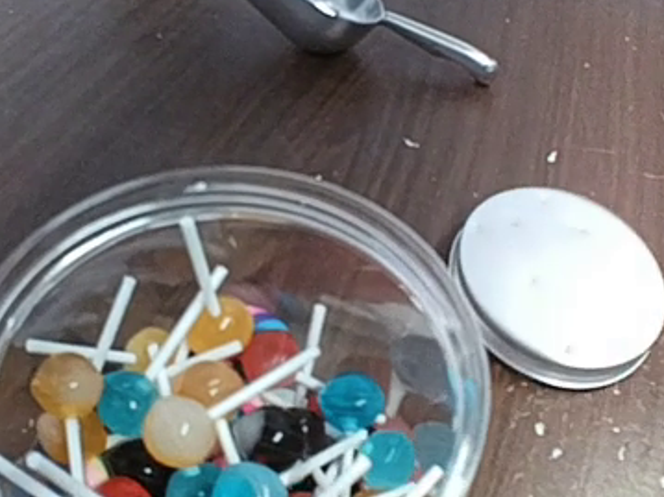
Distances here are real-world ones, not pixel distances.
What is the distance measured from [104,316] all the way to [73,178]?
154 millimetres

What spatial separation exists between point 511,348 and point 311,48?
7.57 inches

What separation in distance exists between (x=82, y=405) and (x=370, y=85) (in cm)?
23.7

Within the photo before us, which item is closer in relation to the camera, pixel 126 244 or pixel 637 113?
pixel 126 244

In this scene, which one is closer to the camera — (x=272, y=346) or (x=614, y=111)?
(x=272, y=346)

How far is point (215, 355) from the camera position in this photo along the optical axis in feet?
0.421

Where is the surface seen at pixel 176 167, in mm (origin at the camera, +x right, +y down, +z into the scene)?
(-67, -35, 260)

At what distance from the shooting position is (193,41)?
0.331 meters

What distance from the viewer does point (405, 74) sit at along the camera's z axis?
318 millimetres

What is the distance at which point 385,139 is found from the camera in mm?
281

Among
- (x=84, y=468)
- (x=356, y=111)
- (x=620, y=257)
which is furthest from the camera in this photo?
(x=356, y=111)

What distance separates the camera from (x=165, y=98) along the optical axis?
29.3cm

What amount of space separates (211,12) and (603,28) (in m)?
0.258

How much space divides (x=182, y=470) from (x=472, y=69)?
259 mm

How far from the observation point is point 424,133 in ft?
0.934

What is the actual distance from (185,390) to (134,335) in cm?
1.6

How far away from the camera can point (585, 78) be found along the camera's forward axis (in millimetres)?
331

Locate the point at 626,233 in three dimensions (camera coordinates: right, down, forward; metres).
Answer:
(0.119, -0.006, 0.233)

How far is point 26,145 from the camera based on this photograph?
0.872 feet

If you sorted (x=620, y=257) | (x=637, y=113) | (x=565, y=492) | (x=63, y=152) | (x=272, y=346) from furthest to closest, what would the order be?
(x=637, y=113), (x=63, y=152), (x=620, y=257), (x=565, y=492), (x=272, y=346)

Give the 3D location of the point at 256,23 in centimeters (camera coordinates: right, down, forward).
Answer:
(-4.3, -13.2, 34.6)

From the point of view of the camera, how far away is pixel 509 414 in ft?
0.633

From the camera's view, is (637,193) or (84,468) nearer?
(84,468)
